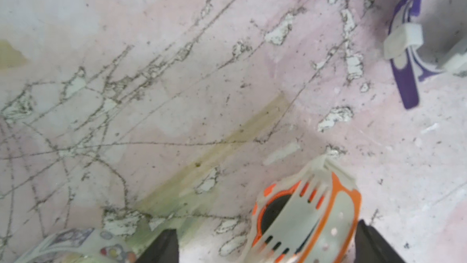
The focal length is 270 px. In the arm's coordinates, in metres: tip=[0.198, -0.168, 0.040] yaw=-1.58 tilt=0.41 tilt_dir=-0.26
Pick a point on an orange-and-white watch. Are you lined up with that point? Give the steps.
Orange-and-white watch: at (300, 232)
Where the gripper would land: (264, 218)
Offset right in the image ≈ 0.012 m
Offset up in the image ≈ 0.002 m
Image right, in the arm's axes = (cos(yaw), sin(yaw)) = (cos(-1.58), sin(-1.58)) = (-0.009, -1.000)
Image up, in the arm's axes = (-sin(yaw), cos(yaw)) = (1.000, -0.009)
Move = offset right · image right + offset up · image up = 0.012 · (-0.009, -1.000) + 0.002 · (1.000, -0.009) = (0.002, -0.012) m
Target = tip + move = (0.198, -0.168) + (0.002, -0.012) = (0.200, -0.180) m
Distance to move = √(0.002² + (-0.012)²) = 0.012 m
Lined up (within 0.02 m)? 0.012 < 0.02, so yes
